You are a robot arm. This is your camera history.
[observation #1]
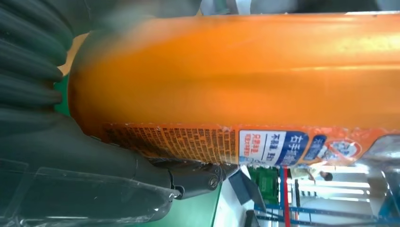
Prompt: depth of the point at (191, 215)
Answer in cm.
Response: 58.6

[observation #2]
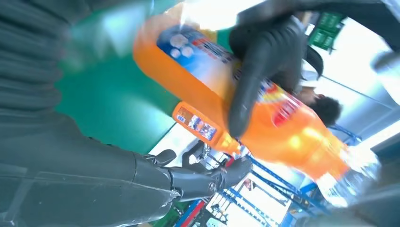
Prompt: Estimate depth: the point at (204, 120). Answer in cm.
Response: 77.7

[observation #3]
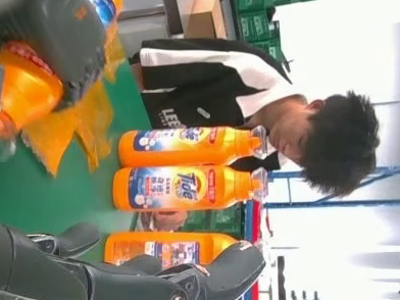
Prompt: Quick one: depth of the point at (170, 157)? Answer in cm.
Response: 96.3

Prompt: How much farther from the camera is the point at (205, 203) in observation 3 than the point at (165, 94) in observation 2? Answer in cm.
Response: 20.2

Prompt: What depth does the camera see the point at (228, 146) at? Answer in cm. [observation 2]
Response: 75.1

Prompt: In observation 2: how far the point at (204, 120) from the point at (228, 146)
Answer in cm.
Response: 13.2

